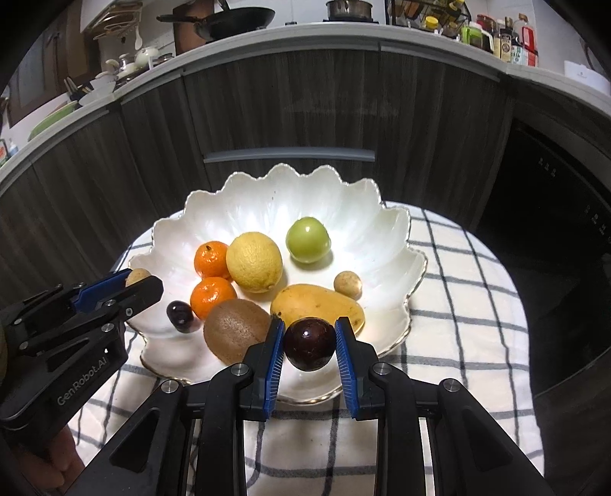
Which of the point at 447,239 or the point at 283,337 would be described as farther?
the point at 447,239

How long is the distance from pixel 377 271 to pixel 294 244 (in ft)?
0.287

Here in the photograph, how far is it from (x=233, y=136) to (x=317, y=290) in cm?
69.9

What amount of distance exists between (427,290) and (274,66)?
662 millimetres

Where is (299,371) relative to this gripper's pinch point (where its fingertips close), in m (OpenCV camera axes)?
(-0.009, 0.050, 0.045)

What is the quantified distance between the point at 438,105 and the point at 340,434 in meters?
0.734

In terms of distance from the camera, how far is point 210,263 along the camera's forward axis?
9.13 inches

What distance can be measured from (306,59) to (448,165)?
0.517m

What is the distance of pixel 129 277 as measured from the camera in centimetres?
13.3

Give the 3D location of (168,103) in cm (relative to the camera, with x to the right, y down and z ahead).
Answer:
(-48.6, -55.3, 57.0)

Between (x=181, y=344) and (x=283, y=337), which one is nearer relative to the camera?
(x=283, y=337)

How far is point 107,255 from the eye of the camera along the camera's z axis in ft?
2.337

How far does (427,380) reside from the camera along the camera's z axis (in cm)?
17.2

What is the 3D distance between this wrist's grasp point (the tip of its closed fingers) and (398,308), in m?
0.075

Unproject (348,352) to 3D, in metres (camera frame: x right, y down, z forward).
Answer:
(0.016, 0.036, 0.089)

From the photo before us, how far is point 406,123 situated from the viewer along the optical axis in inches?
21.34

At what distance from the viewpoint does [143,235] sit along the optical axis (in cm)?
34.4

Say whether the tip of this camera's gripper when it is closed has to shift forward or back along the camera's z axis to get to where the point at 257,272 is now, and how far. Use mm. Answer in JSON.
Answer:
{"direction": "forward", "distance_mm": 78}

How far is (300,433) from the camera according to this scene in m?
0.153

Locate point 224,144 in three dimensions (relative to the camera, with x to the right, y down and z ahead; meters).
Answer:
(-0.287, -0.401, 0.694)

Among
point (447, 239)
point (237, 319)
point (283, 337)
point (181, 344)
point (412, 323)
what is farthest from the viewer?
point (447, 239)

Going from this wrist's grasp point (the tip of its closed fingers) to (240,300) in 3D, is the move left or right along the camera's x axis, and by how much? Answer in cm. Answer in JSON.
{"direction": "left", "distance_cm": 5.6}

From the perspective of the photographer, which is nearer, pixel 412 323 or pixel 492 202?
pixel 412 323

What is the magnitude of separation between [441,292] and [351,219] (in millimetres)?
135

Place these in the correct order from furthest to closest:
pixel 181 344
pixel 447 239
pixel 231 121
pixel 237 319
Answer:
pixel 231 121, pixel 447 239, pixel 181 344, pixel 237 319

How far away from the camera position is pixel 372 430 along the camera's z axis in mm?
150

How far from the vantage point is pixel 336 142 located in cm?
63.9
